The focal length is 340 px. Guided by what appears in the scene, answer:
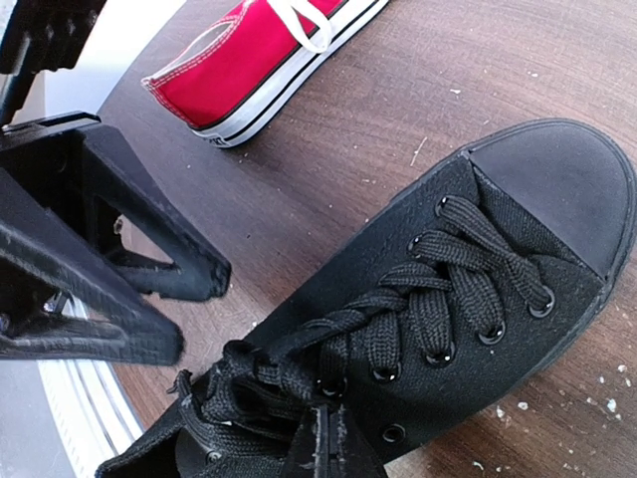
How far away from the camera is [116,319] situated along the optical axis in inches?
2.88

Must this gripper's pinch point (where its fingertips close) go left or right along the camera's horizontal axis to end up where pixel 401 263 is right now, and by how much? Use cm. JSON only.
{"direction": "right", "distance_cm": 2.5}

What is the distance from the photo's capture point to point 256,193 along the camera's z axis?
202 mm

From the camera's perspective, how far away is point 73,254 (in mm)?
67

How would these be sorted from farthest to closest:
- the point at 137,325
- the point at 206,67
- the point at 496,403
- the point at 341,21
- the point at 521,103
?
the point at 341,21, the point at 206,67, the point at 521,103, the point at 496,403, the point at 137,325

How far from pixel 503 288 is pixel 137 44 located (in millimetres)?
578

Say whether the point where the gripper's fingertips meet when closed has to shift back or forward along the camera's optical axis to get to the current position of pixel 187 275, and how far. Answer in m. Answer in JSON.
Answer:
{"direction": "forward", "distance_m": 0.018}

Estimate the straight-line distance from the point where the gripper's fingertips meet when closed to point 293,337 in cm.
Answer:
2.8

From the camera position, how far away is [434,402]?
0.087 meters

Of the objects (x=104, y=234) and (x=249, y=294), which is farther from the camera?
(x=249, y=294)

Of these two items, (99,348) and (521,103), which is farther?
(521,103)

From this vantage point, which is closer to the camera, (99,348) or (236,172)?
(99,348)

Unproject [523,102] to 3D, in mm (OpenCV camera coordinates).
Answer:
(104, -70, 145)

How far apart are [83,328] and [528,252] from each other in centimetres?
13.4

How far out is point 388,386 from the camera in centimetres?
8.9

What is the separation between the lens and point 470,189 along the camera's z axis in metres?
0.108

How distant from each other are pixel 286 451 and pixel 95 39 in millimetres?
590

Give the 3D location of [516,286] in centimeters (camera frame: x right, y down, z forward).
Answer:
(5.3, 1.4, 8.3)

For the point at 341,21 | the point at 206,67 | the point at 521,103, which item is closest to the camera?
the point at 521,103

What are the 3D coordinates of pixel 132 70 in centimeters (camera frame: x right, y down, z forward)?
(-28.5, -24.9, 40.6)

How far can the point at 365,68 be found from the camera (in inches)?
7.79

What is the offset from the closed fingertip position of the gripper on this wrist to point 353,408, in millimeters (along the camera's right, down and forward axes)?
(7, -4, -1)

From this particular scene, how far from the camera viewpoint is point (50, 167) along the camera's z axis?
9.1cm

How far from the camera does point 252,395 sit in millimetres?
83

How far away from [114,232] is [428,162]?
5.83 inches

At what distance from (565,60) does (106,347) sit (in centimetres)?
24.6

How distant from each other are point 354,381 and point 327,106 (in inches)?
6.49
